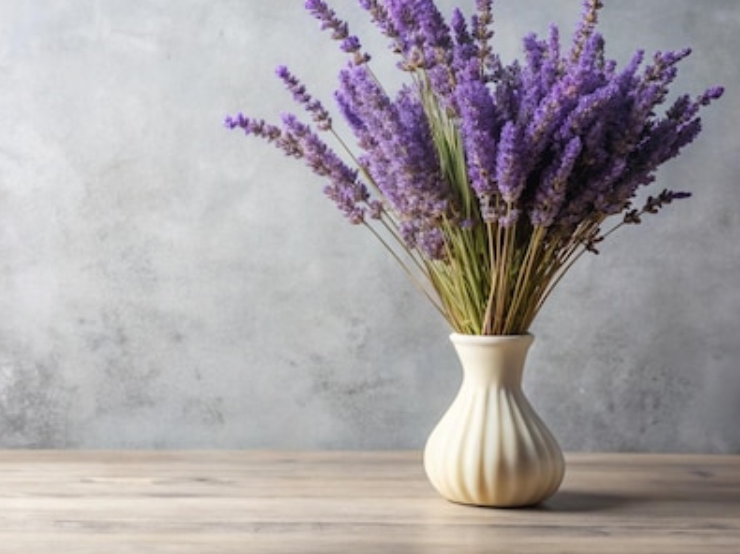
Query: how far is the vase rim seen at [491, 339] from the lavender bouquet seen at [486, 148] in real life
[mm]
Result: Straight line: 157mm.
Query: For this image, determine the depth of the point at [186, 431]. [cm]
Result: The camera is 172.2cm from the point at [186, 431].
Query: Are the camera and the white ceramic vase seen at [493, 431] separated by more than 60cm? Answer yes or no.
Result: yes
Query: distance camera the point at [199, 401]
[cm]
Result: Around 172.4cm.
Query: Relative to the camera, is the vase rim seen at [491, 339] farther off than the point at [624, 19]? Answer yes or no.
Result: no
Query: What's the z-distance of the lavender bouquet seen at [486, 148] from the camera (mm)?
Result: Somewhere near 1328mm.
